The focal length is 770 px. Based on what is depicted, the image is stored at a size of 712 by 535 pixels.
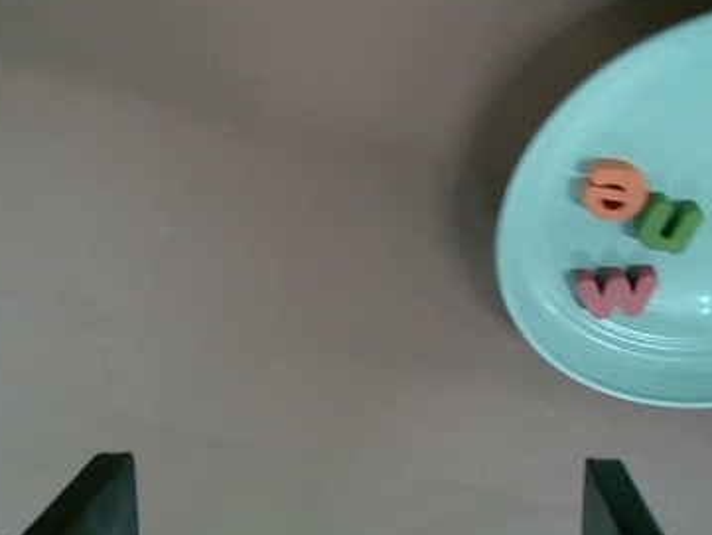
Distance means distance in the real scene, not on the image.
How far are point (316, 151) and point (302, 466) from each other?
0.679ft

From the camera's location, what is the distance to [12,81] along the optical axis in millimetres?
301

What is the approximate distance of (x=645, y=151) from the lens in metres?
0.29

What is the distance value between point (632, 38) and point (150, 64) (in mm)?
182

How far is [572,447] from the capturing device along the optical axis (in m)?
0.42

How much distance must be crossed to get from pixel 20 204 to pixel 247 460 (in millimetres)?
190

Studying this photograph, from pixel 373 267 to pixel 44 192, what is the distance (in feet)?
0.48

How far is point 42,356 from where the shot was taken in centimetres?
40.0

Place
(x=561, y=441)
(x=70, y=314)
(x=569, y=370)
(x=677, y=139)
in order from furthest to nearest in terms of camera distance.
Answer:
(x=561, y=441)
(x=70, y=314)
(x=569, y=370)
(x=677, y=139)

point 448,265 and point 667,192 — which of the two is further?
point 448,265

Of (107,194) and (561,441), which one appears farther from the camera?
(561,441)

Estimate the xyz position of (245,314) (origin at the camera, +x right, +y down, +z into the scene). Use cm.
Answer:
(-5.2, 2.2, 37.2)

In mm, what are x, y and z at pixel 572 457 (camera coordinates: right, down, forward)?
(121, 105, 425)

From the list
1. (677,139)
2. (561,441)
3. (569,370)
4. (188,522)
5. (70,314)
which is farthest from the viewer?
(188,522)

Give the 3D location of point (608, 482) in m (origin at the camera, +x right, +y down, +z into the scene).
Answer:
(0.045, 0.038, 0.134)

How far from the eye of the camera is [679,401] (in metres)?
0.35

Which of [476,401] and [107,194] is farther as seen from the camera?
[476,401]

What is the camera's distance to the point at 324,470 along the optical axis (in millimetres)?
445

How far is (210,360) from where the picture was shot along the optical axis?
1.291 feet

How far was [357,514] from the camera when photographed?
0.47 m

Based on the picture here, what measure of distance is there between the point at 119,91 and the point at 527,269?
18.2cm

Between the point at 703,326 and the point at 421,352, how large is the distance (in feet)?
0.44

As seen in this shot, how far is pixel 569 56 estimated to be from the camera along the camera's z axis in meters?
0.28
